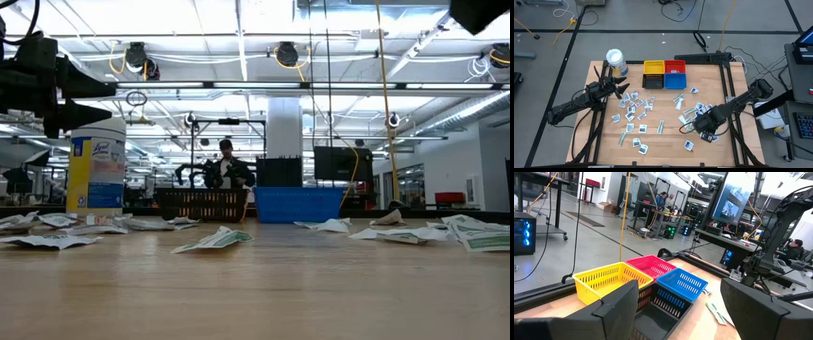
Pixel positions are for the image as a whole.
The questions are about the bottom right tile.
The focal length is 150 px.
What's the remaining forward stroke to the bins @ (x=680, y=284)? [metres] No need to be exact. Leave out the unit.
0.36
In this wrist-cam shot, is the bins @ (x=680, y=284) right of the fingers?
Yes
